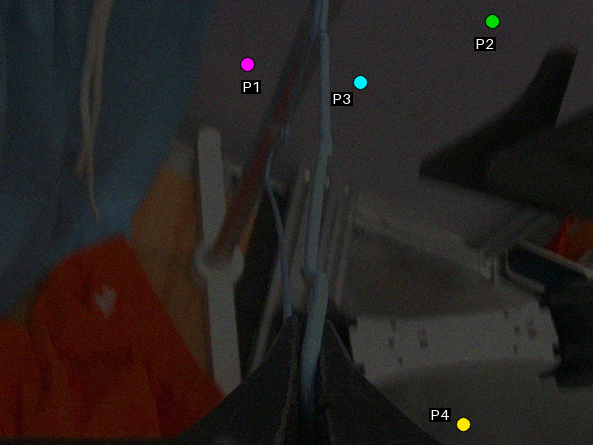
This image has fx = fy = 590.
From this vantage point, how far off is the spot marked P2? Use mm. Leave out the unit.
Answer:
600
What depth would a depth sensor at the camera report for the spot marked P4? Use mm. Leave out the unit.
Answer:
696
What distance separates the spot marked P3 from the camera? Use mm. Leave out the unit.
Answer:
688
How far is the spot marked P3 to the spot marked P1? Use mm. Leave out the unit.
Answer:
130
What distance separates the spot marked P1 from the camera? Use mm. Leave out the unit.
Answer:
690
